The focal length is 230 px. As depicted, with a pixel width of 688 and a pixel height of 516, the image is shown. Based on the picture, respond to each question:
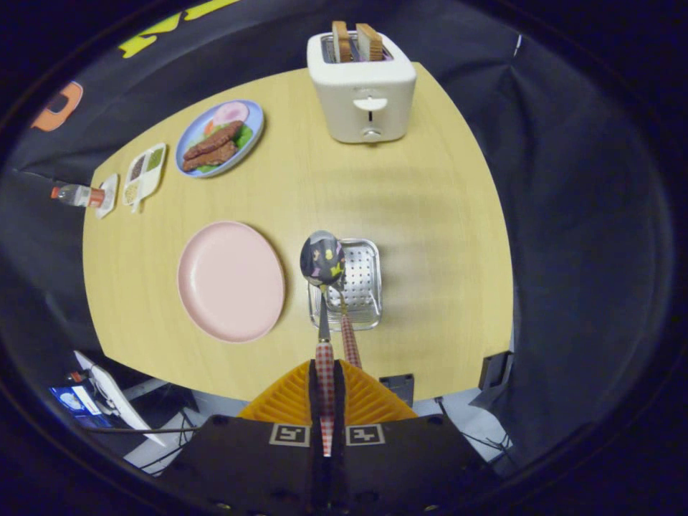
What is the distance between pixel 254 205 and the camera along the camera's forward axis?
0.340 m

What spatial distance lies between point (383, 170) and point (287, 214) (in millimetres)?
166

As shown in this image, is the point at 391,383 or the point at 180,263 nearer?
the point at 391,383

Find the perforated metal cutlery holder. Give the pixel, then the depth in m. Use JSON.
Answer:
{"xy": [361, 282], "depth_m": 0.309}

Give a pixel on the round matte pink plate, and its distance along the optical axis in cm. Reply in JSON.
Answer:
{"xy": [231, 279], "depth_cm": 33.2}

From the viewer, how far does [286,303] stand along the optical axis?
0.324 m

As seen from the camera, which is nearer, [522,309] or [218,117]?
[522,309]

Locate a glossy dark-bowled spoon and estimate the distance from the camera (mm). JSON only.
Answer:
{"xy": [321, 260], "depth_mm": 170}

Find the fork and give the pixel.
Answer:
(349, 341)

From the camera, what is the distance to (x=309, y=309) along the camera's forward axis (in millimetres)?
317

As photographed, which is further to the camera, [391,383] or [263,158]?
[263,158]

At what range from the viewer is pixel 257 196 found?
0.341 meters

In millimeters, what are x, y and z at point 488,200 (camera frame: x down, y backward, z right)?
(-110, -314, 238)

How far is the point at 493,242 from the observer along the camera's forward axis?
0.308m

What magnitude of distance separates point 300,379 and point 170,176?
20.01 inches

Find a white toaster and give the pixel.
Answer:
[361,90]

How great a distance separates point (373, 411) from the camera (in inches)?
3.03

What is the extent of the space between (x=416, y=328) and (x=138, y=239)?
586 mm

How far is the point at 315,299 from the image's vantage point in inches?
12.47

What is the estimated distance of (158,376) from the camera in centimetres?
34.0

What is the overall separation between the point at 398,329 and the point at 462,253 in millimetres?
157

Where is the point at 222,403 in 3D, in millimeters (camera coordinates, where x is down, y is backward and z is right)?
(1019, -975, -729)
